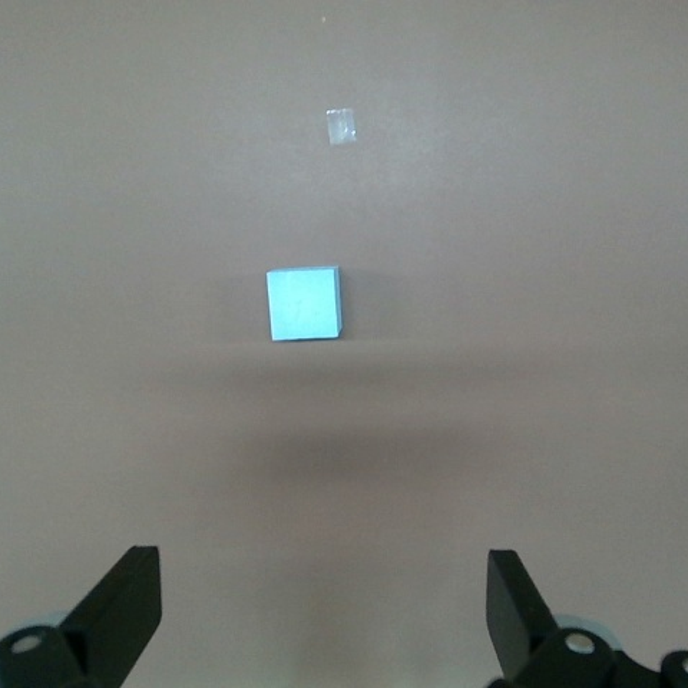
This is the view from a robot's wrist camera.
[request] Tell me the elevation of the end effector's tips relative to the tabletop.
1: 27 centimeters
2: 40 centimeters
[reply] 2
